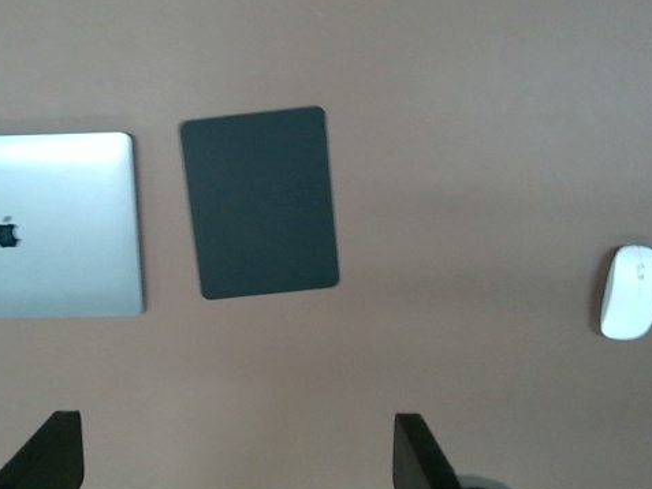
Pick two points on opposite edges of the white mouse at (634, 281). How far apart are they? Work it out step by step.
True span ≈ 11.0 cm
Opposite edges: (624, 339), (641, 246)
Span in pixels = √((641 - 624)² + (339 - 246)²) = 95 px
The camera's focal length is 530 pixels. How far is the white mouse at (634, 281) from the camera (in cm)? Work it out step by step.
Distance = focal length × true span / span in pixels = 530 × 11.0 / 95 = 61.4 cm
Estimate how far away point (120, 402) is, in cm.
64.8
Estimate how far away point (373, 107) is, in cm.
58.5
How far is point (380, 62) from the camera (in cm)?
57.7
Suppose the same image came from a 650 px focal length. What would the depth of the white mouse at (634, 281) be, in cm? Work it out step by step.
Distance = focal length × true span / span in pixels = 650 × 11.0 / 95 = 75.3 cm
